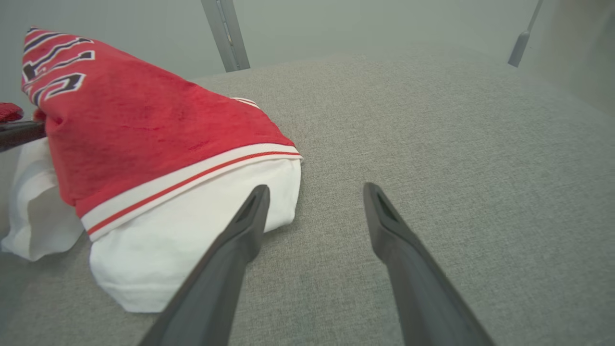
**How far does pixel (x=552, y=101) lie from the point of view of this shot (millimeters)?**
about 254 millimeters

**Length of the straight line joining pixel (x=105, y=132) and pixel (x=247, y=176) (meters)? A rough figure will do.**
about 0.10 meters

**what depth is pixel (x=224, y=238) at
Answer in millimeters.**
about 77 millimeters

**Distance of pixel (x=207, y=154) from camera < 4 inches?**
no

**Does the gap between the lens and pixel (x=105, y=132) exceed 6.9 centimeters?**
yes

